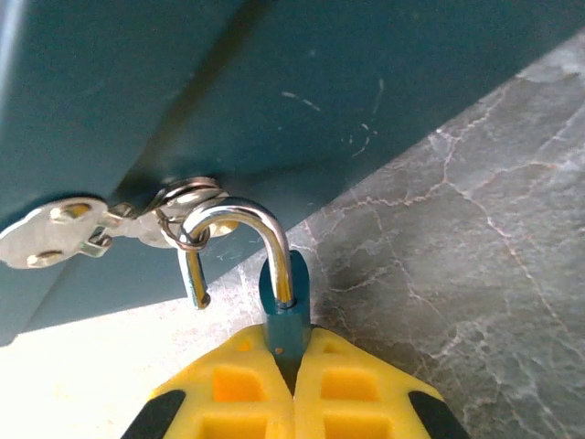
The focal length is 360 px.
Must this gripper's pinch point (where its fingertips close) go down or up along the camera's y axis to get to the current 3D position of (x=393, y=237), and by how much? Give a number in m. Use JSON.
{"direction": "up", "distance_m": 0.030}

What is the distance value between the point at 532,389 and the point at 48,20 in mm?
92

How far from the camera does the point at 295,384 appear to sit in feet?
0.217

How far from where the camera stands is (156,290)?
0.126m

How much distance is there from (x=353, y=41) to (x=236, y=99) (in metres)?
0.018

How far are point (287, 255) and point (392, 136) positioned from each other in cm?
3.4

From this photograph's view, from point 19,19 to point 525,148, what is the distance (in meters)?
0.077

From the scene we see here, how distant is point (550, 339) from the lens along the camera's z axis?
0.065 metres

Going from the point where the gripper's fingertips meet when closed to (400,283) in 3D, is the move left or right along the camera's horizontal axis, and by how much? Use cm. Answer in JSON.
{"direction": "right", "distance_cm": 2.5}

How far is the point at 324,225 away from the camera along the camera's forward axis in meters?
0.100

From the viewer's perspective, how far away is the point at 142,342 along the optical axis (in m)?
0.179

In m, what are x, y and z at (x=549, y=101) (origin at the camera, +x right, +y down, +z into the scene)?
(0.046, -0.021, 0.065)

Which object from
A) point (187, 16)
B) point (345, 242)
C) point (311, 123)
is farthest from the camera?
point (345, 242)

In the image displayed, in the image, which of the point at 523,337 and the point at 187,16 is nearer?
the point at 187,16

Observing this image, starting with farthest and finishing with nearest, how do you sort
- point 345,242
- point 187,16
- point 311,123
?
point 345,242 > point 311,123 > point 187,16

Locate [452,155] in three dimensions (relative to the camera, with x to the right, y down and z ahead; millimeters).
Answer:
(34, -13, 77)

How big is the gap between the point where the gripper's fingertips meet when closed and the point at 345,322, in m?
0.015

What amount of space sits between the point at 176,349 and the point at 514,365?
0.132 meters

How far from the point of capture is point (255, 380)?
0.230ft

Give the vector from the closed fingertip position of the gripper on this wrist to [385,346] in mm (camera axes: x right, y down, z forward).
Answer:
(22, -3, -5)

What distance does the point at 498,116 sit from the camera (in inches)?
2.77

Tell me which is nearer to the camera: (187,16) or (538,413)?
(187,16)

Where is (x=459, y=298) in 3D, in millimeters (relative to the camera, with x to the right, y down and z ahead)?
(35, 18, 76)

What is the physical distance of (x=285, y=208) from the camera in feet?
0.305

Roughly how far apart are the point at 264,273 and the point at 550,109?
0.064 m

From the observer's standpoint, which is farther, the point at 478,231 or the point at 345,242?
the point at 345,242

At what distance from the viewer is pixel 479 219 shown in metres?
0.073
